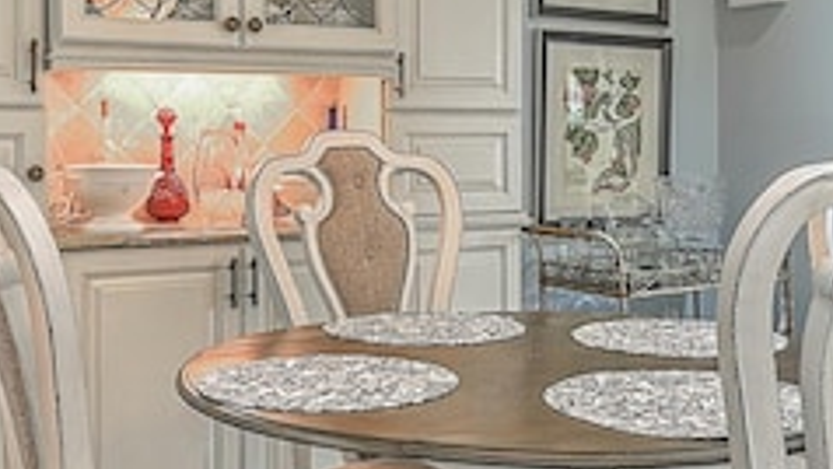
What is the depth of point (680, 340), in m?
2.19
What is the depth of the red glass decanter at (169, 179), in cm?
312.3
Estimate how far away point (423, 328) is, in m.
2.29
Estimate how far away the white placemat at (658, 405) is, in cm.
165.7
